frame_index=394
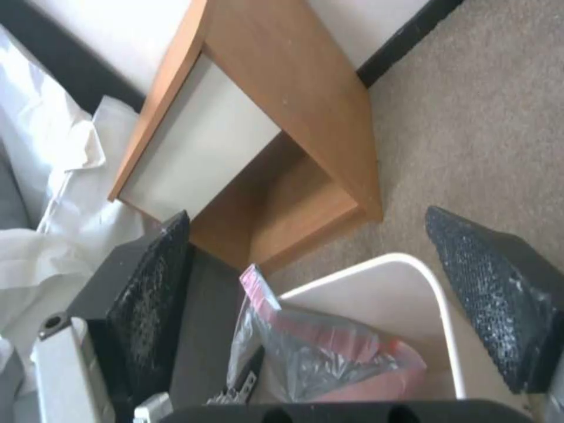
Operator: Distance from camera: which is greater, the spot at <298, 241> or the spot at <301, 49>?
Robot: The spot at <298, 241> is further.
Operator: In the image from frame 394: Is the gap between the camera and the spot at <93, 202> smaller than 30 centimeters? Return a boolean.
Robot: false
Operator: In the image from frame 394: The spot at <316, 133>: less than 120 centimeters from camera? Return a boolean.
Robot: true
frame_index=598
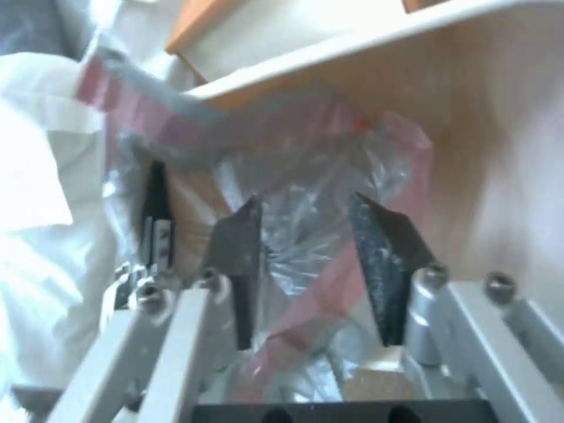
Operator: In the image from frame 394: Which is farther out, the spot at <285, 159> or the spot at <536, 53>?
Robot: Probably the spot at <285, 159>.
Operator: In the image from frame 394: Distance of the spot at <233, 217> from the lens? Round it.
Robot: That's 84 centimeters.
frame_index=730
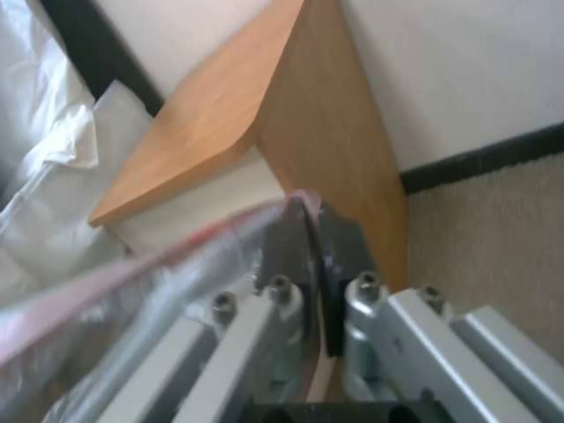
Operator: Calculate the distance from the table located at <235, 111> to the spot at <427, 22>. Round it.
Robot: I get 37 centimeters.
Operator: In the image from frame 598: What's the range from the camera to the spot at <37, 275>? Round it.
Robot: The camera is 40 centimeters from the spot at <37, 275>.
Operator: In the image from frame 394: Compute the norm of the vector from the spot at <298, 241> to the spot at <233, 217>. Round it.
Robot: Around 22 centimeters, point to point.
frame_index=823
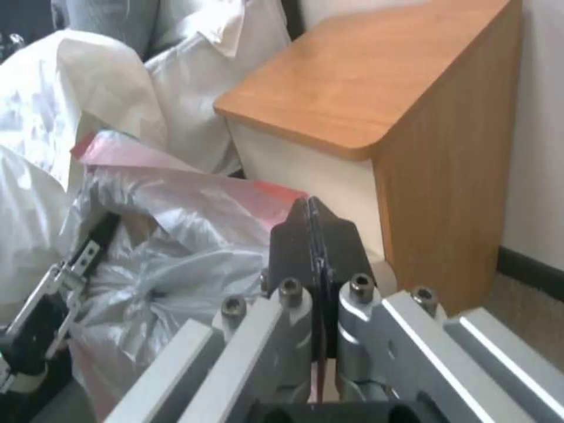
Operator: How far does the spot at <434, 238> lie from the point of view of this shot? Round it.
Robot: Close to 41 centimeters.
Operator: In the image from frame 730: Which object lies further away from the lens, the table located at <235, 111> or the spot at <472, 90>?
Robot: The spot at <472, 90> is further away.
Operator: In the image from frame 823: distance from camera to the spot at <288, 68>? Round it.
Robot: Approximately 54 centimeters.
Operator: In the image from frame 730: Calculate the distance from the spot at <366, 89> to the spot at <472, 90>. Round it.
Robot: approx 19 centimeters
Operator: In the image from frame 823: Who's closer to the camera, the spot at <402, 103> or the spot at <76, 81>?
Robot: The closer one is the spot at <402, 103>.
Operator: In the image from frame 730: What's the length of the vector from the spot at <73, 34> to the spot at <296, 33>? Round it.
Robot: About 53 centimeters apart.
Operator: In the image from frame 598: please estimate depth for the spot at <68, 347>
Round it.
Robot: It's 44 centimeters away.
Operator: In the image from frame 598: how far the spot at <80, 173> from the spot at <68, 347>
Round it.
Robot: About 21 centimeters, straight-line.
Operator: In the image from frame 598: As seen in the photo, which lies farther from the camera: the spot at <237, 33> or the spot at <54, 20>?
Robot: That would be the spot at <54, 20>.
